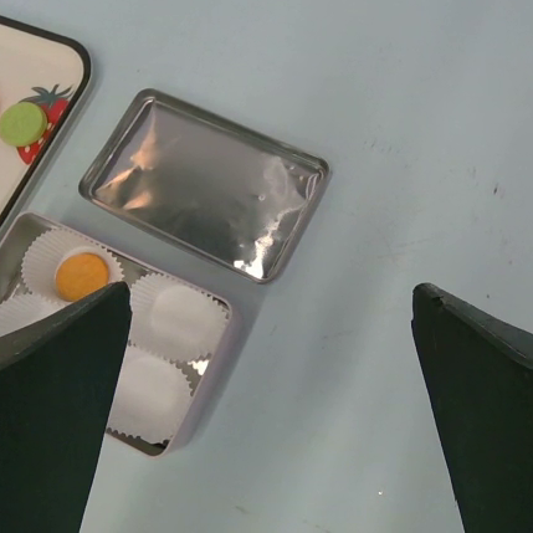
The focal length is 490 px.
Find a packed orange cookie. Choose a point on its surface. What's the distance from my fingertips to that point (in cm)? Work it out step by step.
Where the fingertips would meet: at (268, 293), depth ≈ 14.9 cm
Packed orange cookie: at (82, 272), depth ≈ 39.3 cm
Forward = object depth - fingertip depth = 39.3 - 14.9 = 24.4 cm
Right of the fingertips ≈ -15.3 cm
Down from the fingertips ≈ 1.1 cm
Distance = √(forward² + right² + down²) = √(24.4² + (-15.3)² + 1.1²) = 28.8 cm
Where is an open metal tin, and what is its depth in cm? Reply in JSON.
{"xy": [200, 374], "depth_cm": 34.3}
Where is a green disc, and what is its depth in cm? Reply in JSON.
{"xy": [24, 123], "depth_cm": 44.4}
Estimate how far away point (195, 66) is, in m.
0.46
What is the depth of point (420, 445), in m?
0.34
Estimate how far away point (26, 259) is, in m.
0.38
